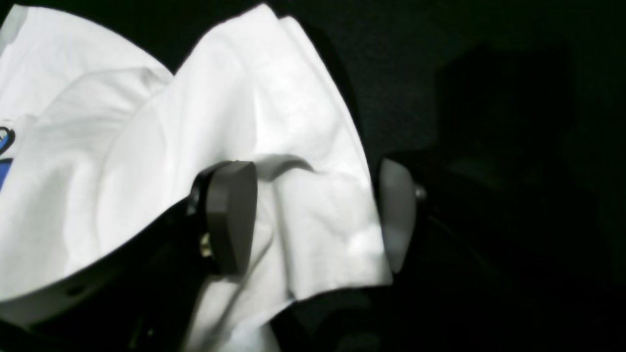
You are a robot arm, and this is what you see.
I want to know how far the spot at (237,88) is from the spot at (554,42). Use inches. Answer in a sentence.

The distance from the spot at (237,88) to the spot at (554,42) is 4.8 inches.

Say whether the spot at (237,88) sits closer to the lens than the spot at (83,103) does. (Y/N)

Y

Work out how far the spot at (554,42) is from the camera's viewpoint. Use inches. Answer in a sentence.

Along the camera's viewing axis, the spot at (554,42) is 3.8 inches out.

